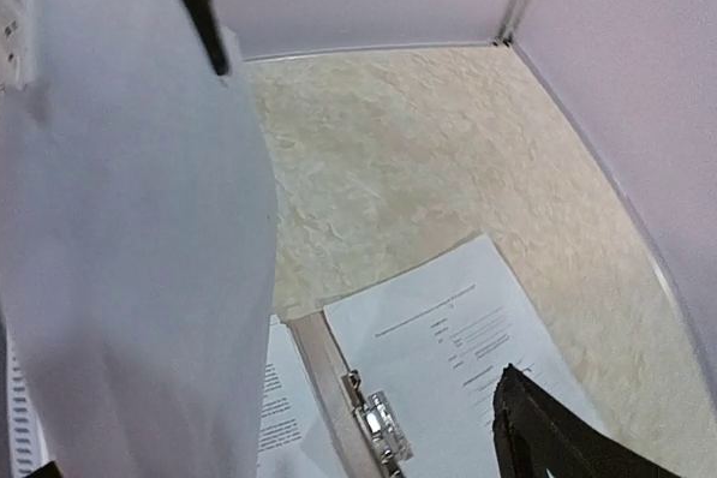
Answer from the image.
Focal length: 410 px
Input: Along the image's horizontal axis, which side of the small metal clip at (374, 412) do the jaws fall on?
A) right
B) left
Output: B)
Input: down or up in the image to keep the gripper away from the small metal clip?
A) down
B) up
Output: B)
